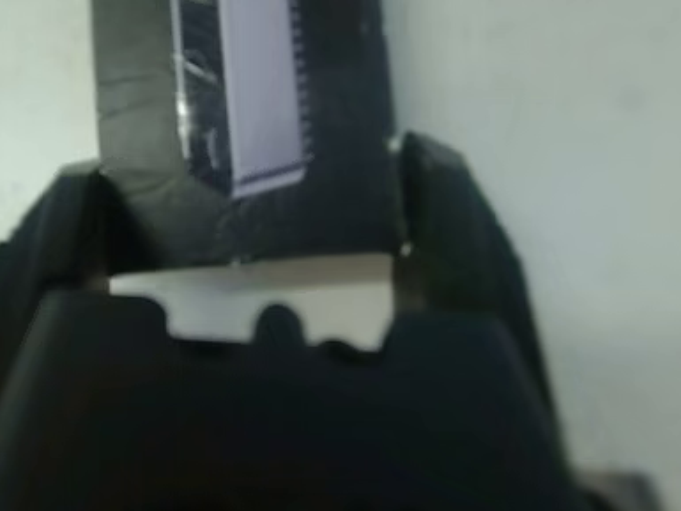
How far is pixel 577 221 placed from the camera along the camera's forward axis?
137 millimetres

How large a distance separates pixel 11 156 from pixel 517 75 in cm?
12.5

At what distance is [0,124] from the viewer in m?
0.11

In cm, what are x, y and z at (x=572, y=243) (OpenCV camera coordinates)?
(5.4, -0.3, 13.7)

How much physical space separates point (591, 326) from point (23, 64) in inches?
5.85

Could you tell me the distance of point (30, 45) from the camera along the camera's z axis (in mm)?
112

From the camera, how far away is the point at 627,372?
5.36 inches

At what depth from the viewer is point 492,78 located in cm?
13.6

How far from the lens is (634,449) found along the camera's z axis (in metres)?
0.14

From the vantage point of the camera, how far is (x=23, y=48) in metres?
0.11

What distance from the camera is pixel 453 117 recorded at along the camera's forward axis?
13.5cm

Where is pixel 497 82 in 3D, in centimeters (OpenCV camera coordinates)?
(3.8, -4.3, 13.6)

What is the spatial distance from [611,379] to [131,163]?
0.385 ft

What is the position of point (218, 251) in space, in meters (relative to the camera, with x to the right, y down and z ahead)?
(-0.022, 0.000, 0.093)

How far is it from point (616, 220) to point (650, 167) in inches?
0.59

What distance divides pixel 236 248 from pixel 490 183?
0.233ft

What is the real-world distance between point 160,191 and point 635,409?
0.384 feet

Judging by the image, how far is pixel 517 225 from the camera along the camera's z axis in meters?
0.14
